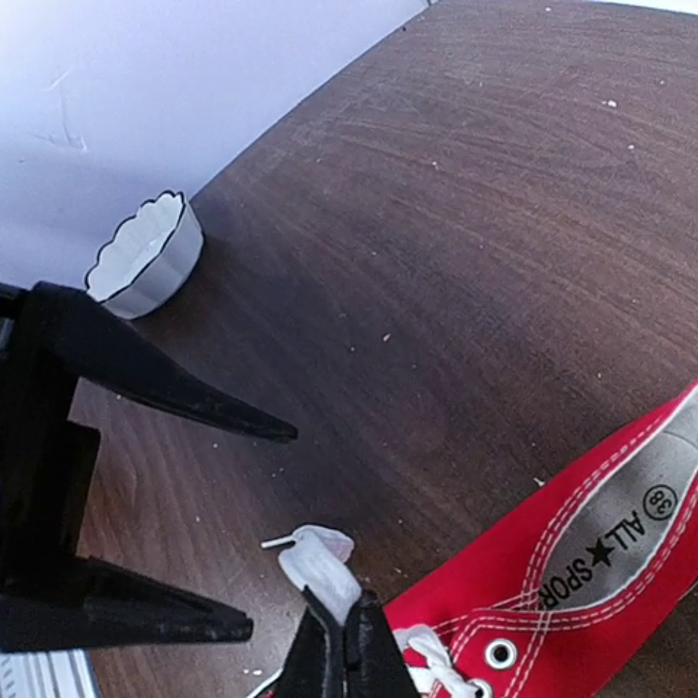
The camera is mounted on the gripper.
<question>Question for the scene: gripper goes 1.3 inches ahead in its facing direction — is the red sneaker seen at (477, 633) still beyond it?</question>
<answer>No.</answer>
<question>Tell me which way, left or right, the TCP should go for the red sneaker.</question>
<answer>Right.</answer>
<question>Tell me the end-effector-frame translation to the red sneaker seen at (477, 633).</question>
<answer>1.6 inches to the right, 1.7 inches down, 0.8 inches forward.</answer>
